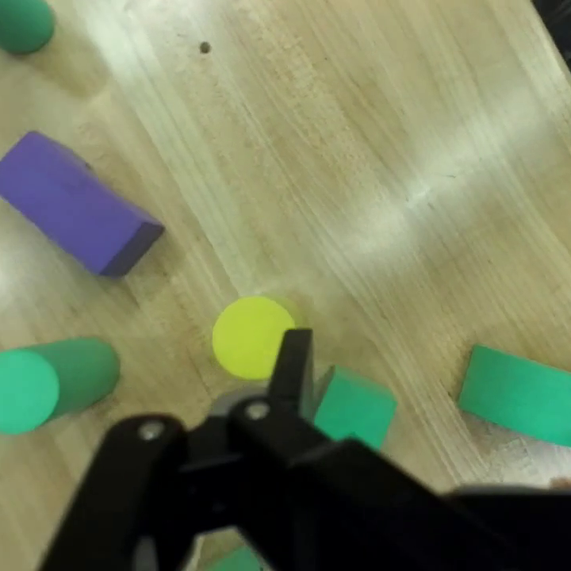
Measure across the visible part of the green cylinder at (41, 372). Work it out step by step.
Actual span ≈ 3.4 cm
Opposite edges: (33, 346), (56, 416)
Apparent span = √((56 − 33)² + (416 − 346)²) = 74 px
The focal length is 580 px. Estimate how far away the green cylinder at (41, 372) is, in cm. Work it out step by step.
Distance = focal length × actual span ÷ apparent span = 580 × 3.4 ÷ 74 = 26.6 cm
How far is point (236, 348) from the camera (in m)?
0.260
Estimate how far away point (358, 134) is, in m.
0.340
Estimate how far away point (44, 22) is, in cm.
32.4
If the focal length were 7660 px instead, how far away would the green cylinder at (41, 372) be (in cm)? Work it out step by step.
Distance = focal length × actual span ÷ apparent span = 7660 × 3.4 ÷ 74 = 351.9 cm
